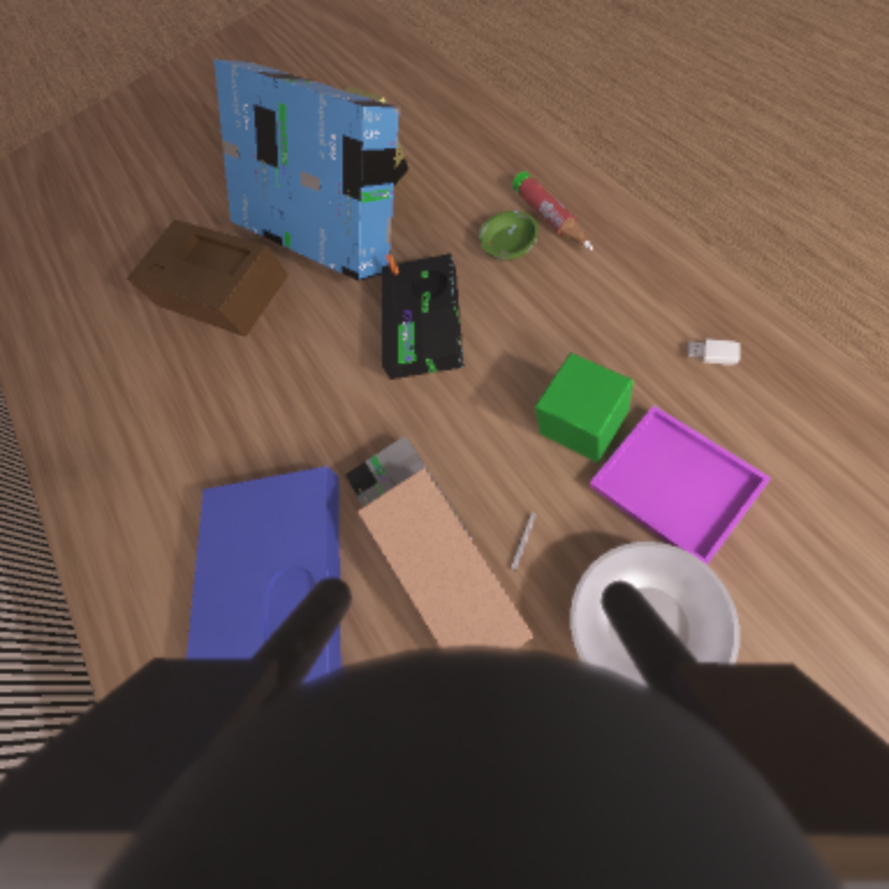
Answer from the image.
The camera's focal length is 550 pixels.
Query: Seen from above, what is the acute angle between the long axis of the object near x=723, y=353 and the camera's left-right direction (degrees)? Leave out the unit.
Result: 14
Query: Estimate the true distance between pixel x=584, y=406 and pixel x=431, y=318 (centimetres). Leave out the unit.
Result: 16
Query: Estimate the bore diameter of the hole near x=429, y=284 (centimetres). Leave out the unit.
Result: 3
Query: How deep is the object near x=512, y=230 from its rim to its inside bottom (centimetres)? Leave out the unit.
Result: 1
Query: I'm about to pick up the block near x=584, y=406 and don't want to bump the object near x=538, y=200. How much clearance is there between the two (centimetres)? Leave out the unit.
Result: 13
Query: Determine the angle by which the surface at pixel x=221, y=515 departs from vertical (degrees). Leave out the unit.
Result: 90
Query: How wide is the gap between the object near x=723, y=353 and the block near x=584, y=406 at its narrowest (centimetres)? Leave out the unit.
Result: 6
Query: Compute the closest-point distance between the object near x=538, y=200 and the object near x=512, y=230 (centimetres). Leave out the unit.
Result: 1
